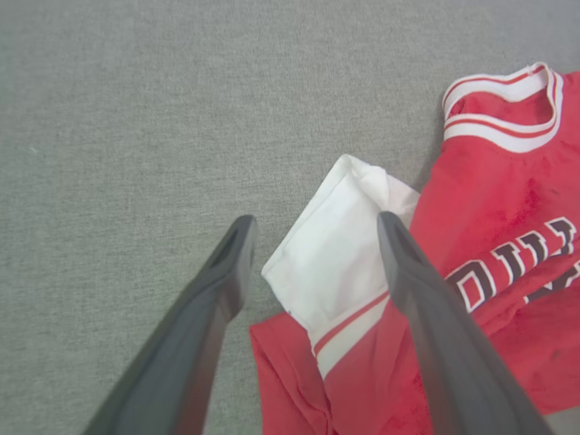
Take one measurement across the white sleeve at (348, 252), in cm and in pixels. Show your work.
True size ≈ 10.5 cm
Endpoints: (300, 323), (398, 180)
Size in the image = sqrt((398 - 300)^2 + (323 - 180)^2) = 173 px
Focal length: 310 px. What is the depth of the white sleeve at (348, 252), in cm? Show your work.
Depth = focal length * true size / size in the image = 310 * 10.5 / 173 = 18.8 cm
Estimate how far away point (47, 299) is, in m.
0.16
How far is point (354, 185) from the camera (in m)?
0.19
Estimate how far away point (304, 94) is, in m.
0.22
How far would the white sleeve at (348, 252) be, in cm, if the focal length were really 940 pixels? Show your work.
Depth = focal length * true size / size in the image = 940 * 10.5 / 173 = 57.1 cm
